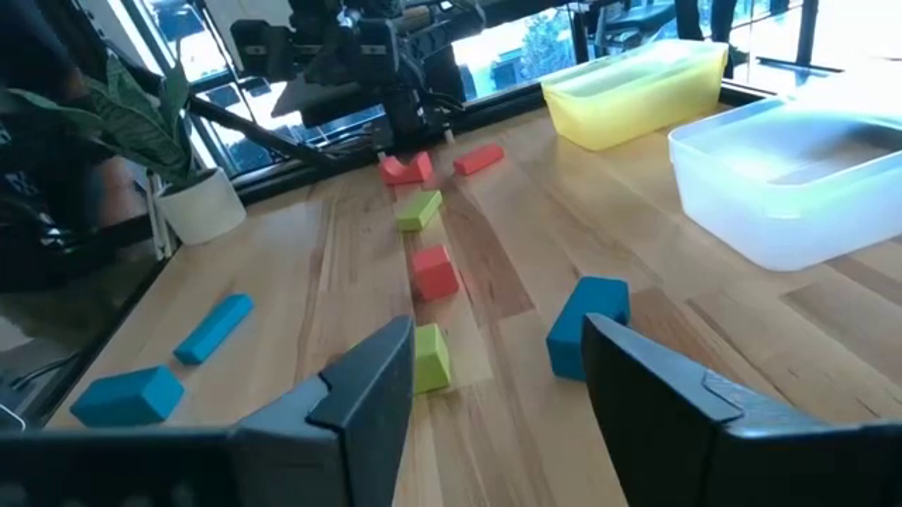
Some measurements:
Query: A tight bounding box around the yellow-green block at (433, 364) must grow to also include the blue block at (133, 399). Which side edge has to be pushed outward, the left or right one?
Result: Left.
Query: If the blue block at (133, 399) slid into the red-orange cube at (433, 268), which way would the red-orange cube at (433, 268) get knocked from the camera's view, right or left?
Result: Right.
